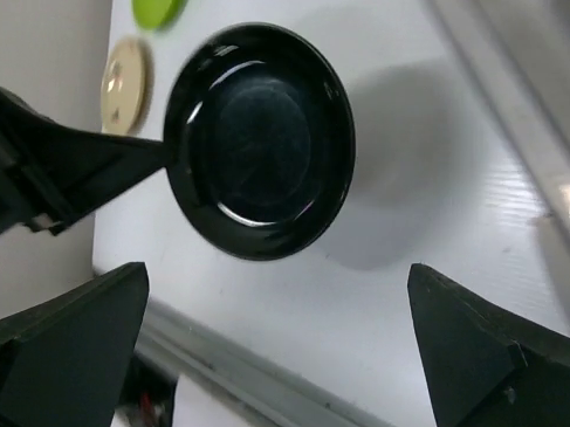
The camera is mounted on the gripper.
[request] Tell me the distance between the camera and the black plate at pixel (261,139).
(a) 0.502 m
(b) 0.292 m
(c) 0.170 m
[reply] b
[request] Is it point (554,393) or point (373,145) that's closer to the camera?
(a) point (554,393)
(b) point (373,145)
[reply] a
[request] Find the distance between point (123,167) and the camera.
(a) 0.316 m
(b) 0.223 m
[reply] a
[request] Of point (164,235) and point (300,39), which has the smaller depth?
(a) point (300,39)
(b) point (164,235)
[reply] a
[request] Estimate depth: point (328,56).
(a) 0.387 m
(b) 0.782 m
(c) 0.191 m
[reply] a
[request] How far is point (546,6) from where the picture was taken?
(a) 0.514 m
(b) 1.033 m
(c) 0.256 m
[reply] c
